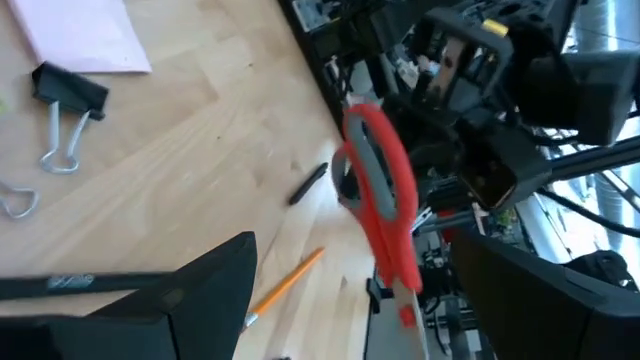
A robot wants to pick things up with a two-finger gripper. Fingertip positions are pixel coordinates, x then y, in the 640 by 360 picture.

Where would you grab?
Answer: [[5, 50], [114, 135]]

